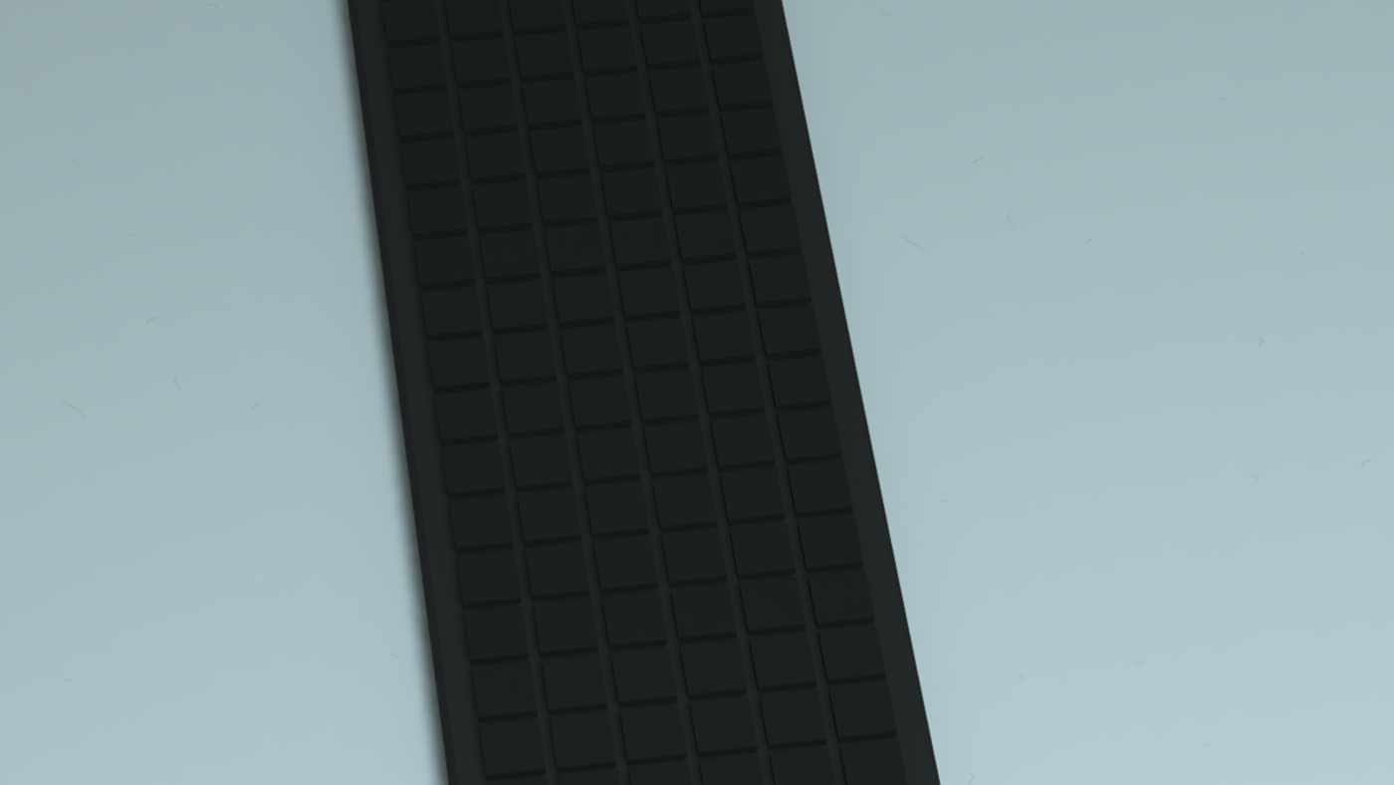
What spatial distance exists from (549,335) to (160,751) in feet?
0.553

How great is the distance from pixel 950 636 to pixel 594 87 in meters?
0.213

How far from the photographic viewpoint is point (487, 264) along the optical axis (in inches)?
56.68

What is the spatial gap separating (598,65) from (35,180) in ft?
0.560

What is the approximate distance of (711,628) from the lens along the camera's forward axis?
4.465 ft

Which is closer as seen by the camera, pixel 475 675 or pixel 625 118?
pixel 475 675

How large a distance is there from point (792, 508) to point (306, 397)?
14.7 cm

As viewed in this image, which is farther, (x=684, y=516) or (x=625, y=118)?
(x=625, y=118)

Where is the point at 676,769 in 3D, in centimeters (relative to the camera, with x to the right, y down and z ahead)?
(-0.5, 10.1, 133.2)

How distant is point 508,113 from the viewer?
1476 millimetres

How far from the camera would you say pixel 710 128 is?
58.00 inches

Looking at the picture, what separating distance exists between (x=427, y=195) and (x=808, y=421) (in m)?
0.137

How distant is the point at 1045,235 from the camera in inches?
57.92

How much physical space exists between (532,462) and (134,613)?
118 millimetres

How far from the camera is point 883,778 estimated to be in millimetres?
1331

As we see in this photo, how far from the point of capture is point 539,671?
4.445 feet

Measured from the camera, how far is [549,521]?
138.3 cm

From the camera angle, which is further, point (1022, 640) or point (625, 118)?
point (625, 118)

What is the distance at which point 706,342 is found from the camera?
1.423 m

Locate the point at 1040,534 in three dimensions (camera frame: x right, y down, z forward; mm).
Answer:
(96, 40, 1403)

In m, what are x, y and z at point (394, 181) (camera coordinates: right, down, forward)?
(-0.089, -0.062, 1.463)
